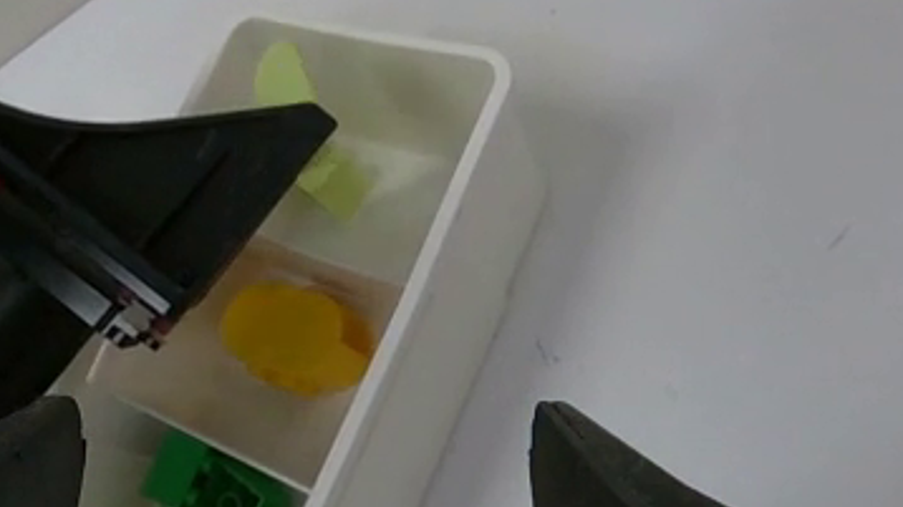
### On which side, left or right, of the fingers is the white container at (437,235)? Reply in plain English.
Right, no doubt.

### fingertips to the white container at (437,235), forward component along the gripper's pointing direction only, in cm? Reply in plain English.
16.3 cm from the fingertips.

